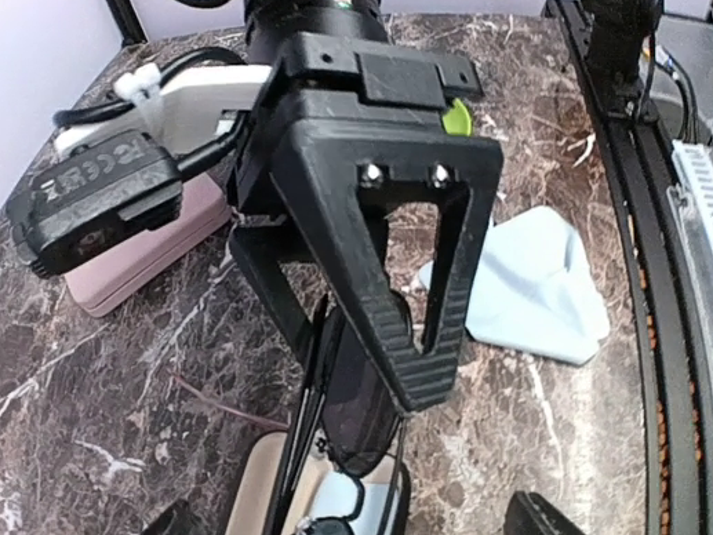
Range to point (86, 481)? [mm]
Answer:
approx. 291 millimetres
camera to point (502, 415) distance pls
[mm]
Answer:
approx. 288 millimetres
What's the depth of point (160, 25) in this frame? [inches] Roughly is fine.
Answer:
approx. 30 inches
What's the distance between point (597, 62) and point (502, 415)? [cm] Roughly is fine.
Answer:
approx. 41 centimetres
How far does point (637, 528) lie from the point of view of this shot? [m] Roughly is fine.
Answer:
approx. 0.23 metres
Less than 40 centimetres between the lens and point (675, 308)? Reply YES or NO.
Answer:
YES
